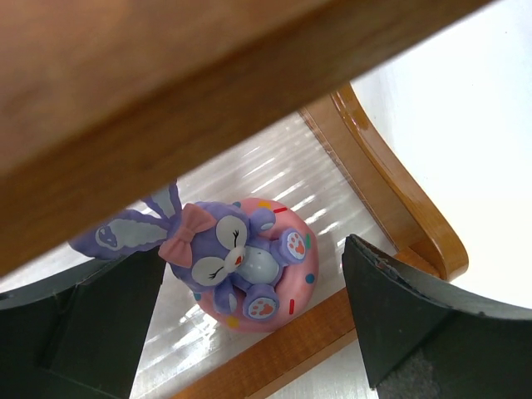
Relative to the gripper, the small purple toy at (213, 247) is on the left.
